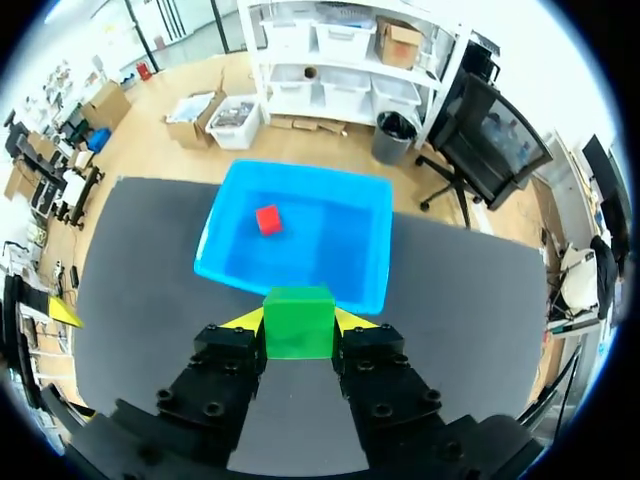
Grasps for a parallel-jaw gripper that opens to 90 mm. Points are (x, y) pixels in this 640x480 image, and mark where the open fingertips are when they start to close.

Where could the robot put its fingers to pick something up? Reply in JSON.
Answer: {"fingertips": [[254, 229], [287, 218]]}

